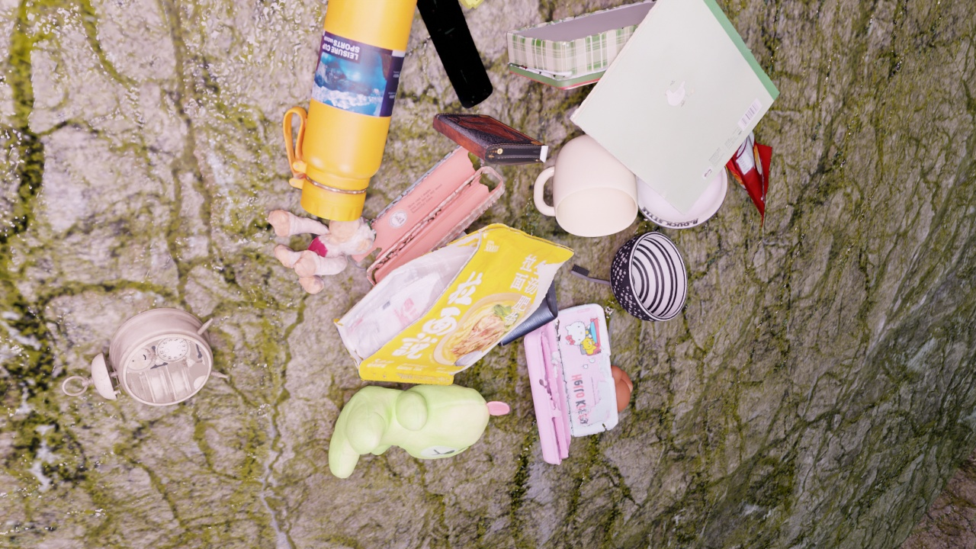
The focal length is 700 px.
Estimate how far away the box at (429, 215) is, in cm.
76.3
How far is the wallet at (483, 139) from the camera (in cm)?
71.5
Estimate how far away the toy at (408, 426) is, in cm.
84.9
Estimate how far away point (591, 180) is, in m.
0.78
